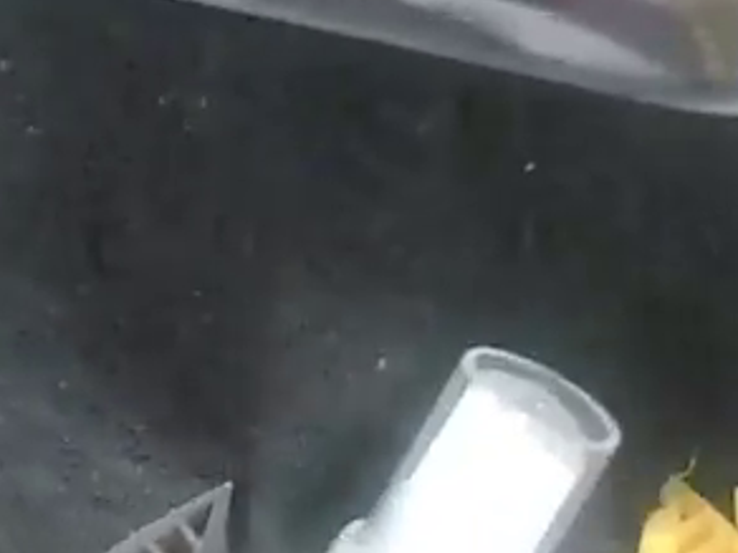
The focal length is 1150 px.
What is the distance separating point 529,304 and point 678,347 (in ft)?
0.060

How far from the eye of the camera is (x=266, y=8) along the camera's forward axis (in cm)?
13.0

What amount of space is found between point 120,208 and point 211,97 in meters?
0.018

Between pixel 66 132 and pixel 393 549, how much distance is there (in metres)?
0.062

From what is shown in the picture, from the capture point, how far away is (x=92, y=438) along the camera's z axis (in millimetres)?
152

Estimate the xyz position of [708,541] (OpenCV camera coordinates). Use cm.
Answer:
(3.6, 2.8, 12.0)

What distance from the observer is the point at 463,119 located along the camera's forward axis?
0.430 feet

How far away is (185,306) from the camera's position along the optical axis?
0.143 metres

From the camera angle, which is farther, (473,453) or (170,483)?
(170,483)

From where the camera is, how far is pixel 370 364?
14.2 cm

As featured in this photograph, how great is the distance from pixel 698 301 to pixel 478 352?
0.086 feet

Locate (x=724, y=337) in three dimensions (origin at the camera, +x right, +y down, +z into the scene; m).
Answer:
(0.042, 0.007, 0.135)

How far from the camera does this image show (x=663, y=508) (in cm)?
13.6

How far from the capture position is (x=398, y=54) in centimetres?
13.0

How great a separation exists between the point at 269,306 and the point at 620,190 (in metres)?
0.044

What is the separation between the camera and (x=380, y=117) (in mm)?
132

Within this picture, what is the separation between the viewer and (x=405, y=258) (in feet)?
0.451

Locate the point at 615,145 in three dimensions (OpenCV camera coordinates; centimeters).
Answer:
(2.7, -1.5, 13.0)

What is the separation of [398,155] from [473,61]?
0.044 feet

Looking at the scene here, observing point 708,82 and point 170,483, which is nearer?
point 708,82
